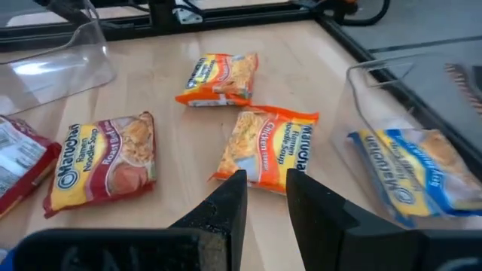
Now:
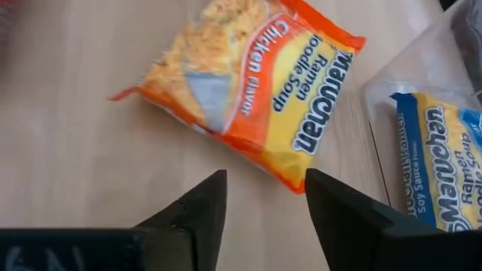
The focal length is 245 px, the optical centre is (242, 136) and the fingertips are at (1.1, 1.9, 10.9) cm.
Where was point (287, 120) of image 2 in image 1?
[287, 166]
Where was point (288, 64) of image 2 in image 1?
[279, 141]
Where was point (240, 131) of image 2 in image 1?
[266, 178]
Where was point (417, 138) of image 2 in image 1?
[366, 153]
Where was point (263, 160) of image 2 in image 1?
[280, 188]
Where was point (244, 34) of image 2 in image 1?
[254, 135]
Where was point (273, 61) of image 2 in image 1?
[272, 142]
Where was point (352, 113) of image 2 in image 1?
[329, 152]
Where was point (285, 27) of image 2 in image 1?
[272, 124]
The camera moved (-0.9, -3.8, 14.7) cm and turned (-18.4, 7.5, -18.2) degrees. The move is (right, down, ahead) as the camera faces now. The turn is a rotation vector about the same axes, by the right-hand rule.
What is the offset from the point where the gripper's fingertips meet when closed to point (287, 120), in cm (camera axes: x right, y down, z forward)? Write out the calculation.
Match in image 1: (287, 166)
Lens distortion: small
Corrected for the turn = (287, 166) rotated by (18.4, -7.5, 18.2) degrees = (256, 95)
Shift in x = 256 - 287 = -31 px
Pixels from centre = 256 - 242 = 14 px
Depth = (focal length * move right - pixels from centre * move ahead) / shift = (245 * (-0.9) - 14 * 14.7) / (-31) = (-220.5 - 205.8) / (-31) = -426.3 / (-31) = 13.8 cm
Right of the camera = (x - centre x) * depth / focal length = (287 - 242) * 13.8 / 245 = 2.5 cm
Down from the camera = (y - centre y) * depth / focal length = (120 - 136) * 13.8 / 245 = -0.9 cm
Offset = (right, down, depth) - fingertips = (2.5, -0.9, 13.8) - (1.1, 1.9, 10.9) = (1.4, -2.8, 2.9) cm
Is that point where the fingertips would close? no
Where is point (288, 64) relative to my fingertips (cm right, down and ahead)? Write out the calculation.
Match in image 1: (279, 141)
Lens distortion: small
Corrected for the turn = (279, 141) rotated by (18.4, -7.5, 18.2) degrees = (257, 68)
Shift in x = 257 - 288 = -31 px
Pixels from centre = 257 - 242 = 15 px
Depth = (focal length * move right - pixels from centre * move ahead) / shift = (245 * (-0.9) - 15 * 14.7) / (-31) = (-220.5 - 220.5) / (-31) = -441 / (-31) = 14.2 cm
Right of the camera = (x - centre x) * depth / focal length = (288 - 242) * 14.2 / 245 = 2.7 cm
Down from the camera = (y - centre y) * depth / focal length = (64 - 136) * 14.2 / 245 = -4.2 cm
Offset = (right, down, depth) - fingertips = (2.7, -4.2, 14.2) - (1.1, 1.9, 10.9) = (1.6, -6.1, 3.3) cm
Is that point where the fingertips would close? no
